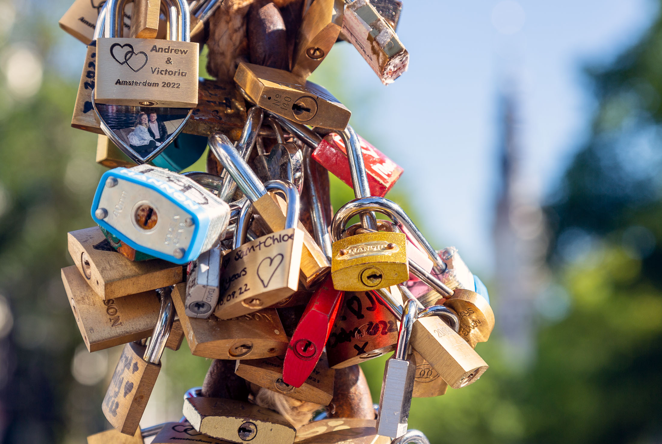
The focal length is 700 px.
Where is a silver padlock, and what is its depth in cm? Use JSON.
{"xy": [398, 380], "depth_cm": 28.8}
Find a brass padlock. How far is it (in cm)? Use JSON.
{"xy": [138, 374], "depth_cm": 30.8}
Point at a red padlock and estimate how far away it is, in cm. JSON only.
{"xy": [312, 334], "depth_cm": 28.9}
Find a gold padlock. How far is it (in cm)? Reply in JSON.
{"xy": [261, 263], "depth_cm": 26.6}
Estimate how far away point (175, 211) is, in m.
0.26
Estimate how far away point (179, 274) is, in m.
0.29
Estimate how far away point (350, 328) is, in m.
0.32
